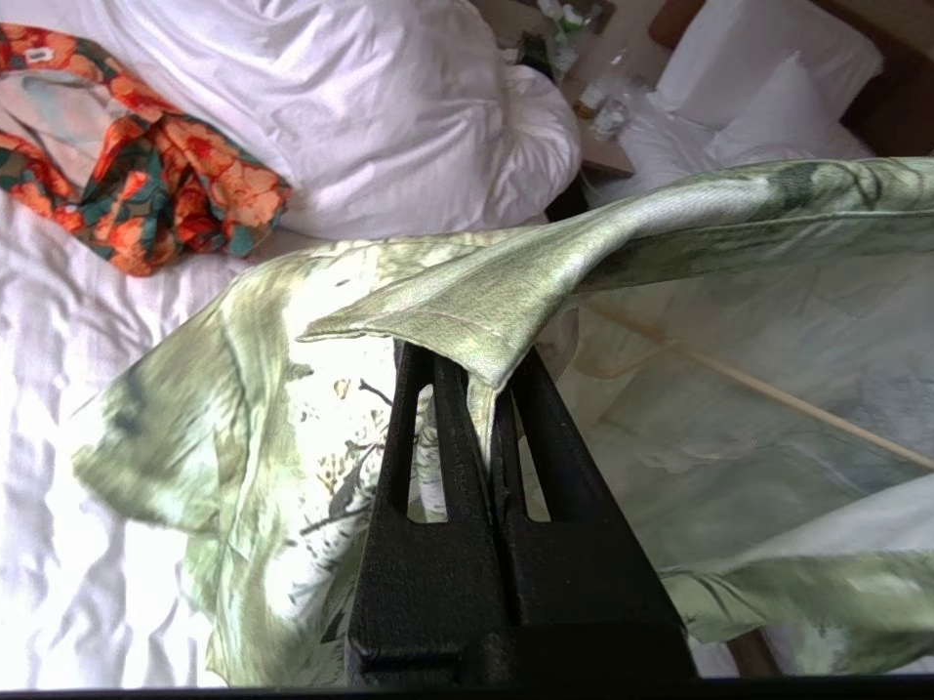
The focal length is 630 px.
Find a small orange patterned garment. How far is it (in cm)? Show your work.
Location: (114, 164)
Opposite edges: (56, 221), (147, 86)
Apparent size = sqrt((147 - 56)^2 + (221 - 86)^2) = 163 px
True size ≈ 21.3 cm
Distance from the camera = focal length * true size / apparent size = 630 * 21.3 / 163 = 82.3 cm
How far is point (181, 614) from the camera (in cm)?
58.7
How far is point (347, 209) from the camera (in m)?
0.92
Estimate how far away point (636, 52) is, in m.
1.96
